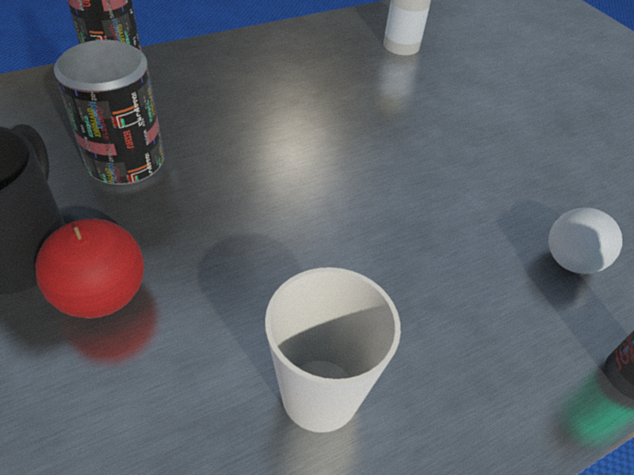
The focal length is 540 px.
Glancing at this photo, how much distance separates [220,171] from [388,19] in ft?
1.046

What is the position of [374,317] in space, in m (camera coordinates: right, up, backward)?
(0.036, -0.051, -0.343)

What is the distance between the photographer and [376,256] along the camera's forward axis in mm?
474

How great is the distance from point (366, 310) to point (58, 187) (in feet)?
1.072

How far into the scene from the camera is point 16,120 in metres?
0.559

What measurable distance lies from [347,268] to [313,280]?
0.417 feet

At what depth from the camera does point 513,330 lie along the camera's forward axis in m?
0.435

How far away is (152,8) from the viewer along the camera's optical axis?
7.000ft

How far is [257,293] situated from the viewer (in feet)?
1.444

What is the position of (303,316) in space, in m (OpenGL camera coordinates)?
(-0.009, -0.052, -0.359)

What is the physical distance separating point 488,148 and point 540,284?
0.594 feet

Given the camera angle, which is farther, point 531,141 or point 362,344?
point 531,141

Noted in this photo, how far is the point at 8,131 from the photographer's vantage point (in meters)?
0.401

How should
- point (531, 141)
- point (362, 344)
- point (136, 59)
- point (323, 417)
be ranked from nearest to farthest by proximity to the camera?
point (323, 417)
point (362, 344)
point (136, 59)
point (531, 141)

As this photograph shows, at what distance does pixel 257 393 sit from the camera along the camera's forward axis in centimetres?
38.4

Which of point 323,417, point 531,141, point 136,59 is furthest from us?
point 531,141

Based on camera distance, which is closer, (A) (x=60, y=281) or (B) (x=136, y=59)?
(A) (x=60, y=281)

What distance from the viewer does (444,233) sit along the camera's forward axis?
1.634 feet

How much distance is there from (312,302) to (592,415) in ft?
0.733

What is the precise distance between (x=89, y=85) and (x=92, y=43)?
61mm

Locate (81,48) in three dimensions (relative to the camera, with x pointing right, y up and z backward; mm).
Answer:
(-200, 160, -458)

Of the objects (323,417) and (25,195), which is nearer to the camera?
(323,417)

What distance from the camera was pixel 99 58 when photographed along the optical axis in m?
0.450
